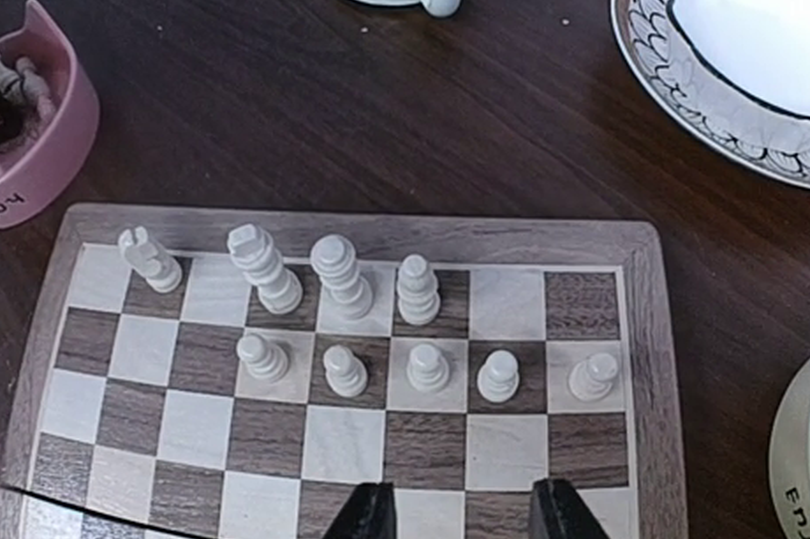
The pink bowl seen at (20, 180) sits 29.3 centimeters from the gripper's fingertips.
To grasp the board seen at (141, 432), the jaws have to slide left.
In the left-right direction, the pawn seen at (263, 356) is displaced from the claw by 7.6 centimeters to the left.
The forward offset of the board seen at (141, 432) from the gripper's fingertips along the approach axis is 8.7 centimeters.
